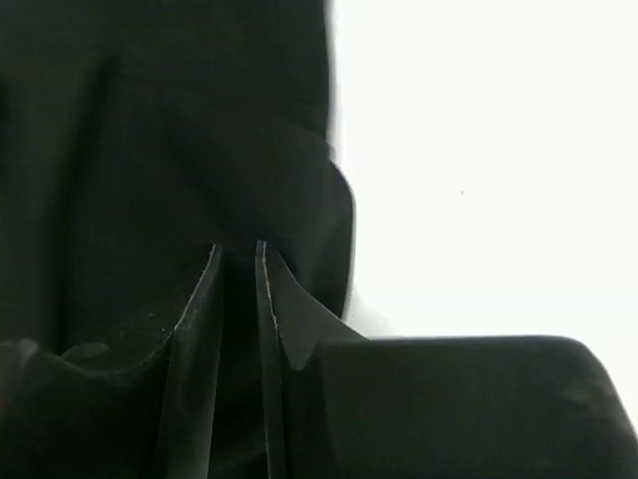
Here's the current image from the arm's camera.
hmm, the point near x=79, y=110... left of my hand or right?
left
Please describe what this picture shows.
The picture shows dark gripper parts in the foreground, in front of a dark, fabric-like item lying beside a bright white surface.
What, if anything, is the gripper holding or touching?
The gripper is at a dark, fabric-like item, but it is unclear whether it is touching or holding it.
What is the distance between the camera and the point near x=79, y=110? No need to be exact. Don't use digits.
nineteen centimetres
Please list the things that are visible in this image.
Dark fabric-like item, white surface, dark gripper parts.
